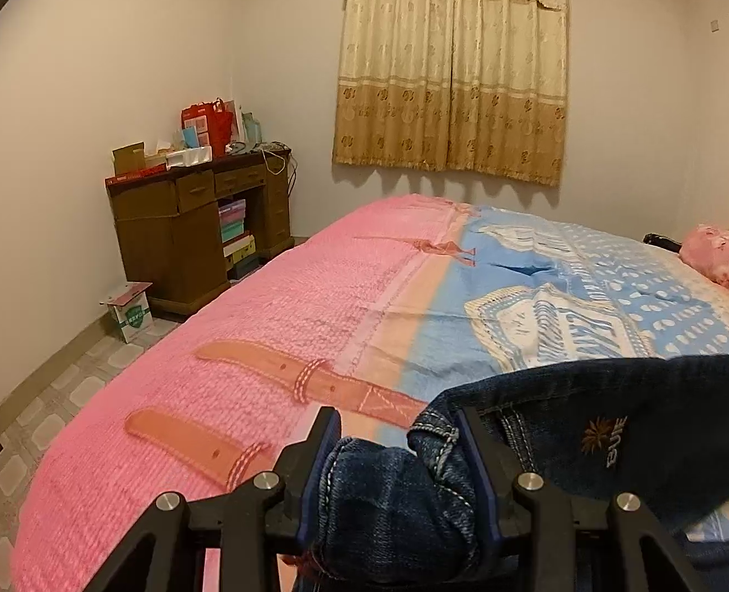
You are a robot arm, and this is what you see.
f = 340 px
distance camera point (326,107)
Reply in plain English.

2.12 m or so.

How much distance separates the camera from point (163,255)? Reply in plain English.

Approximately 1.51 m.

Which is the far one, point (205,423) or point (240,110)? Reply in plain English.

Point (240,110) is the farther one.

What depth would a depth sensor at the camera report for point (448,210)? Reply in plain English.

It's 1.11 m away.

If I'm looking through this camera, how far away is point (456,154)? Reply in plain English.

1.96 m.

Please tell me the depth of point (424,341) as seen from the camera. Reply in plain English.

0.40 m, roughly.

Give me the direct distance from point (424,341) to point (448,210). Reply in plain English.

Around 0.82 m.

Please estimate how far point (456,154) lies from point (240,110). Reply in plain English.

approx 1.53 m

